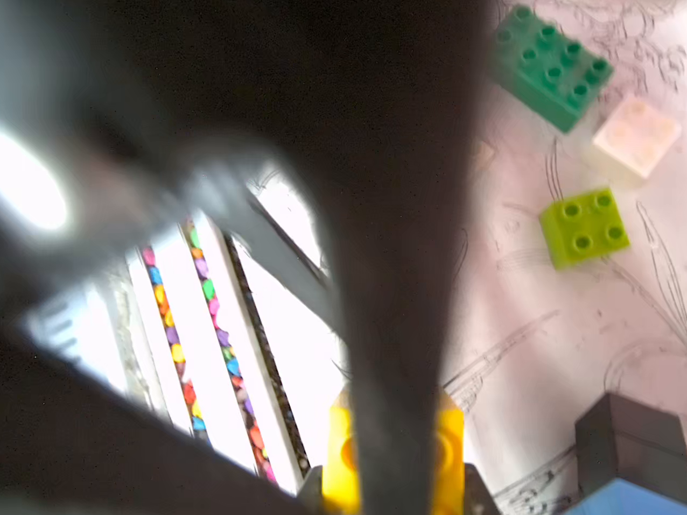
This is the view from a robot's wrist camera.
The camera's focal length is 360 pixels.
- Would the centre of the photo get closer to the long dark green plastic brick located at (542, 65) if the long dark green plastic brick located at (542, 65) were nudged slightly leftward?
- yes
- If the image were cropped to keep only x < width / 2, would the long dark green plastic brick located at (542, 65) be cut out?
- yes
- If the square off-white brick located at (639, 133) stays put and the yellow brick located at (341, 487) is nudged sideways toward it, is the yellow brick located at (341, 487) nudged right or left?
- right
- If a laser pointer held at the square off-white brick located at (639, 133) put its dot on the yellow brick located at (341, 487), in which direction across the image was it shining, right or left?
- left
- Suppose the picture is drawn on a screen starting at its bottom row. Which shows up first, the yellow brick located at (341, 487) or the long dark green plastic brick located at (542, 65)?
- the yellow brick
